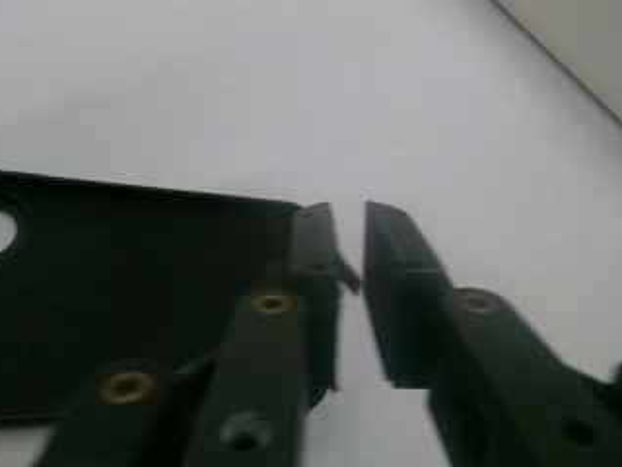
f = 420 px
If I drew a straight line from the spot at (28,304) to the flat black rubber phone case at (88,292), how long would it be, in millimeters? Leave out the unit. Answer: 18
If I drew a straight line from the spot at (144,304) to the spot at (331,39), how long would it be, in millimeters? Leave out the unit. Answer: 173
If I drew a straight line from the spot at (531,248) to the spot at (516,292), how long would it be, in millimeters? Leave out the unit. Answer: 29
